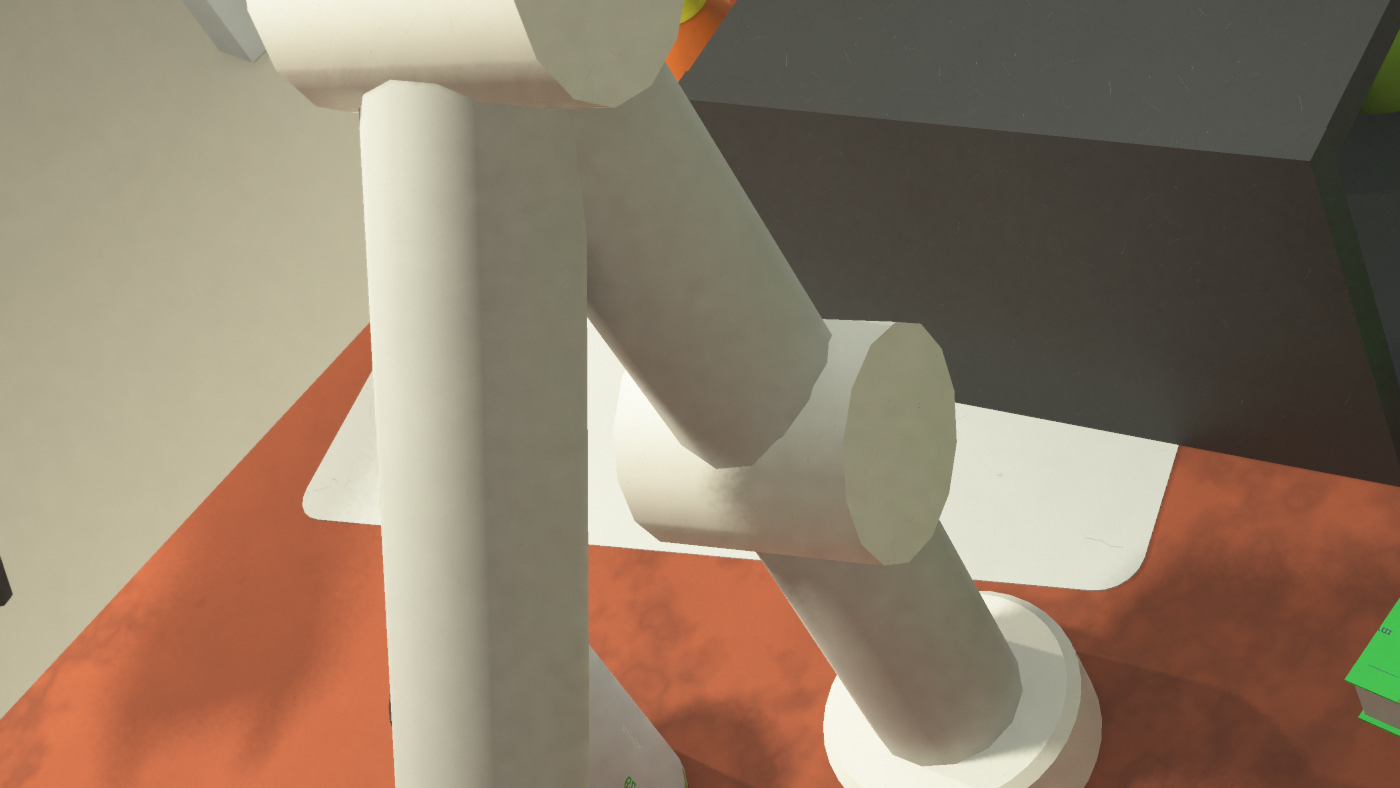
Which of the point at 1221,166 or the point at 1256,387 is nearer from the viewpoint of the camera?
the point at 1221,166

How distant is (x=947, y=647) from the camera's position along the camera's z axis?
2.331 feet

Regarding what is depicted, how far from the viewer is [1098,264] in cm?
77.2

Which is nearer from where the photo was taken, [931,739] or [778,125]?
[931,739]

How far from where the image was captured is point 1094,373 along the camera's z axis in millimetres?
831

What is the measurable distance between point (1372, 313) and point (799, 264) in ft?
0.783

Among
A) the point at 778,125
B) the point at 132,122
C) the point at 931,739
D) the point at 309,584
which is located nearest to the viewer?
the point at 931,739

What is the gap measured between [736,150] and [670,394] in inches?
9.56

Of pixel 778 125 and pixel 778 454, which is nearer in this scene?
pixel 778 454

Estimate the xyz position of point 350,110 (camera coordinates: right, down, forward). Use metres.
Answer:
(-0.088, -0.072, 0.544)

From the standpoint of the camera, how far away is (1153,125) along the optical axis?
709mm

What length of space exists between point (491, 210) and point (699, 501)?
15.4 cm

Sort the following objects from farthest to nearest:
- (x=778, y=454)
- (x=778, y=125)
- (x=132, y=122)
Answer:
(x=132, y=122)
(x=778, y=125)
(x=778, y=454)

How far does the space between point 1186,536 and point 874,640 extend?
6.92 inches

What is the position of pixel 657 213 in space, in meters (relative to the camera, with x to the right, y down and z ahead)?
(-0.011, -0.047, 0.557)

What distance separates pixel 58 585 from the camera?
7.575 ft

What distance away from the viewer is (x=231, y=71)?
9.348ft

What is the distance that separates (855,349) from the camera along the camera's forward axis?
624mm

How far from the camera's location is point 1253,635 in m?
0.775

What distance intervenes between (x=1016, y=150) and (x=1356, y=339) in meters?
0.132

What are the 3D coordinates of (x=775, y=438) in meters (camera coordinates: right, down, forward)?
(0.022, 0.013, 0.623)

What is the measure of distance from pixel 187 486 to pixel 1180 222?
175.9cm

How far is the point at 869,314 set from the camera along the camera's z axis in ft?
2.891
